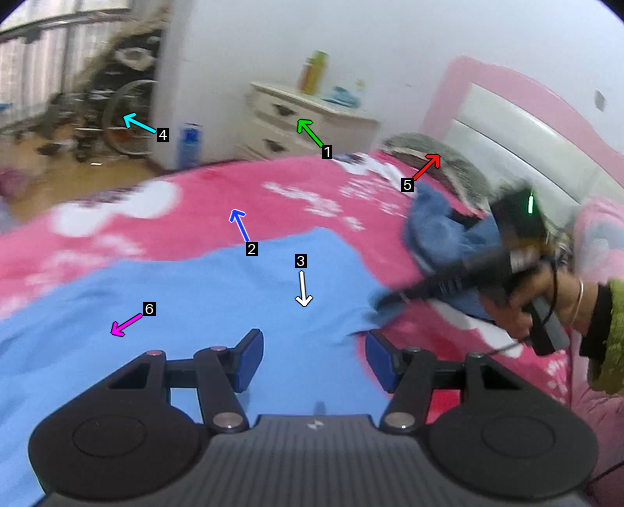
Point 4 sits 125.2 centimeters from the camera.
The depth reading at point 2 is 38.9 centimeters.
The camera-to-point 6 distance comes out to 19.8 centimeters.
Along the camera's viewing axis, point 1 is 115.8 centimeters out.
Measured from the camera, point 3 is 29.7 centimeters away.
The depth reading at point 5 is 82.5 centimeters.
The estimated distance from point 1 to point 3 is 109.5 centimeters.
